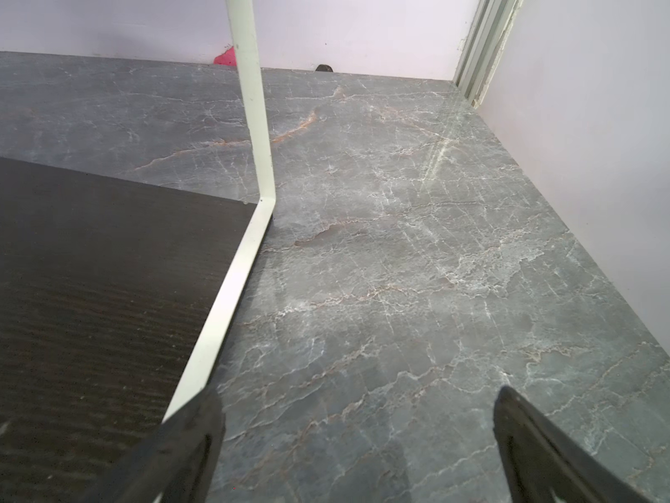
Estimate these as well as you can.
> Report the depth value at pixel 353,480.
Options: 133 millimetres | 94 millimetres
133 millimetres
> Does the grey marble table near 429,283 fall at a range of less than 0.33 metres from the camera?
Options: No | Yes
Yes
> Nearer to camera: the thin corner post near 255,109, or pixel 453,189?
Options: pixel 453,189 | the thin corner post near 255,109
the thin corner post near 255,109
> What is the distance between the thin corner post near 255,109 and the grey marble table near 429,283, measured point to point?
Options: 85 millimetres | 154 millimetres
154 millimetres
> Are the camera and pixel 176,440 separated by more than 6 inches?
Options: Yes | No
No
